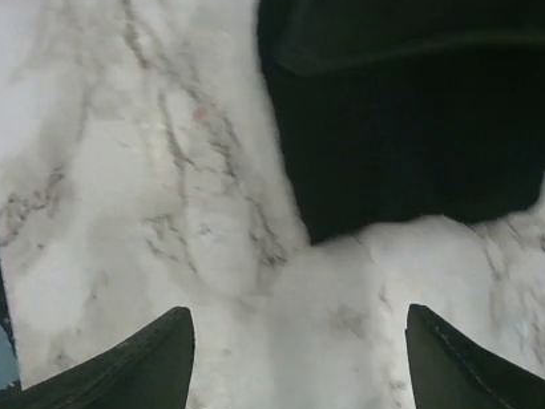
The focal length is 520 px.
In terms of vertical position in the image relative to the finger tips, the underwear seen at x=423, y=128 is further up.
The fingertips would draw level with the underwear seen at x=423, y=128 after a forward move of 8.0 cm.
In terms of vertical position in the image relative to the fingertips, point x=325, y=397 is further down.
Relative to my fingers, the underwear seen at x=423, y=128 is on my right.
